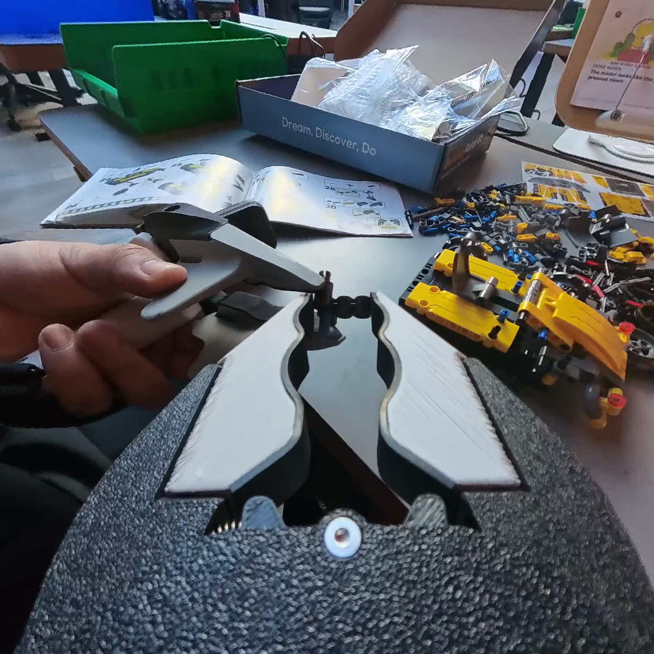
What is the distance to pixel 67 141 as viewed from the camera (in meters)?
0.480

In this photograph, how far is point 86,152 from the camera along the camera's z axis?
453 millimetres

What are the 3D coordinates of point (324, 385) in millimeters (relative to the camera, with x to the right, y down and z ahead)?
(0, 38, 212)

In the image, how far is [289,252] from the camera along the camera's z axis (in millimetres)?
312

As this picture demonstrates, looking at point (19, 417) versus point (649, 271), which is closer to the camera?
point (19, 417)

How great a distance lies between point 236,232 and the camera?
154mm

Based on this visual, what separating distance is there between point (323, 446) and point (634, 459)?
0.183 meters

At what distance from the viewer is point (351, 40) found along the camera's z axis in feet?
1.955

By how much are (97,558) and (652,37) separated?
67.6 cm

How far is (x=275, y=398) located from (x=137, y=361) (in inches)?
4.40

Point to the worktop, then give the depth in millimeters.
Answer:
[646, 487], 168 millimeters

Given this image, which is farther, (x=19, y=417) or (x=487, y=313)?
(x=487, y=313)

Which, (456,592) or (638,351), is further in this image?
(638,351)

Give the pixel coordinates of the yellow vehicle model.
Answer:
(516, 319)

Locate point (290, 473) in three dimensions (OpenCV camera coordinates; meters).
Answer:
(-0.008, 0.032, 0.071)

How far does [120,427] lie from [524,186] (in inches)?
19.73

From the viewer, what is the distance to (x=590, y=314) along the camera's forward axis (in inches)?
7.54

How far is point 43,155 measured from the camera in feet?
7.008

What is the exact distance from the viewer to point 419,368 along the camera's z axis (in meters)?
0.091
